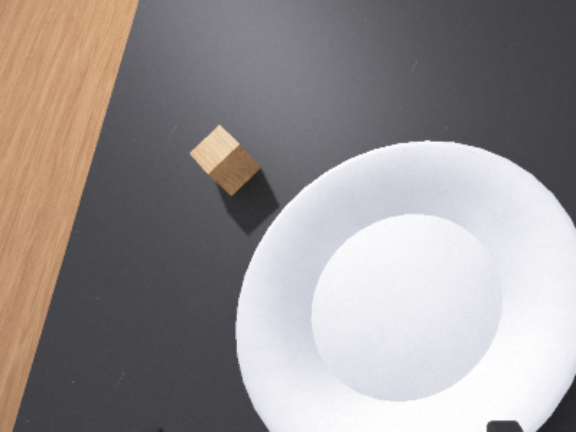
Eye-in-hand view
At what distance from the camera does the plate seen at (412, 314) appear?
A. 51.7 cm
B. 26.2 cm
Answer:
B.
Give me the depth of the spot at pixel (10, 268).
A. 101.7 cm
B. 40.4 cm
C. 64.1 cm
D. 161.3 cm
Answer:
D.
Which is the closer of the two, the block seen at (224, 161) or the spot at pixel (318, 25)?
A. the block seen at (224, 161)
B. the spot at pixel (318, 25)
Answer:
A.
